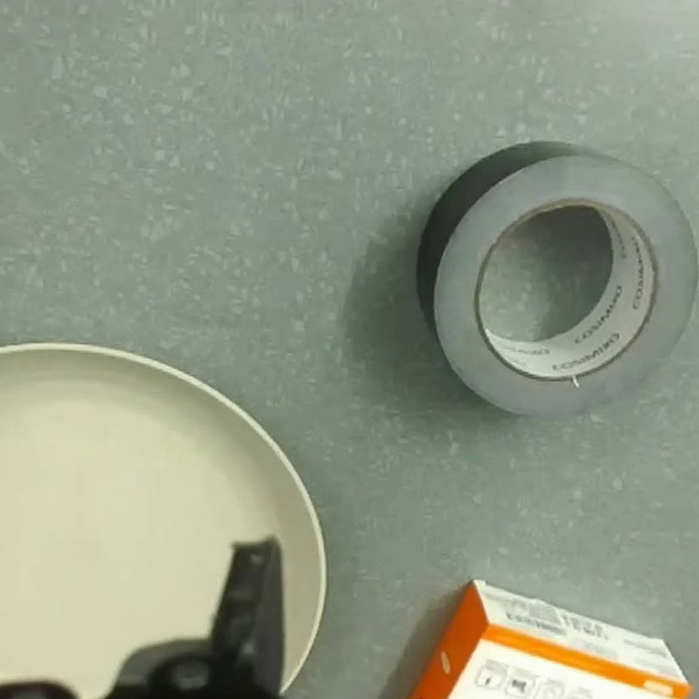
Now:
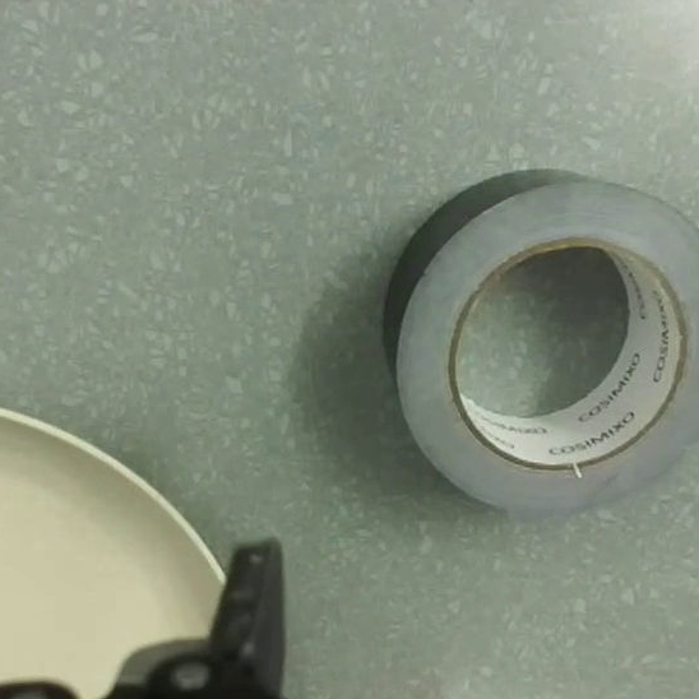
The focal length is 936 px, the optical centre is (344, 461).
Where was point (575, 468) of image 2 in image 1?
[574, 379]
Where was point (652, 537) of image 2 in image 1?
[635, 435]
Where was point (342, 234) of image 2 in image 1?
[382, 200]
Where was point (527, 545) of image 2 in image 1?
[535, 445]
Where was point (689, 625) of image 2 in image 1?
[667, 505]
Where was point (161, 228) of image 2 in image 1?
[238, 202]
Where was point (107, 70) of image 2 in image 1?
[194, 77]
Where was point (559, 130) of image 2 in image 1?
[553, 110]
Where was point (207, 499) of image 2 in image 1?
[277, 419]
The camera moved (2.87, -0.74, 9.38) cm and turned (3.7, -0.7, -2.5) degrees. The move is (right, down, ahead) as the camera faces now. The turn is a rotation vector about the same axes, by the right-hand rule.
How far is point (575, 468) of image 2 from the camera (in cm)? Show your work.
In image 1: (574, 379)
Lens distortion: small
Corrected for the turn = (574, 379) rotated by (-3.7, 0.7, 2.5) degrees = (587, 450)
Parallax in y = 450 − 468 = -18 px
Pixels from centre = 450 − 461 = -11 px
Depth = (focal length × move down − pixels from centre × move ahead) ÷ parallax = (936 × (-0.74) − (-11) × 9.38) ÷ (-18) = (-692.64 − (-103.18)) ÷ (-18) = -589.46 ÷ (-18) = 32.7 cm
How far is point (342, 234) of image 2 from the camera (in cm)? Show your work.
In image 1: (382, 200)
Lens distortion: small
Corrected for the turn = (382, 200) rotated by (-3.7, 0.7, 2.5) degrees = (403, 266)
Parallax in x = 403 − 342 = 61 px
Pixels from centre = 403 − 344 = 59 px
Depth = (focal length × move right − pixels from centre × move ahead) ÷ parallax = (936 × 2.87 − 59 × 9.38) ÷ 61 = (2686.32 − 553.42) ÷ 61 = 2132.9 ÷ 61 = 35.0 cm
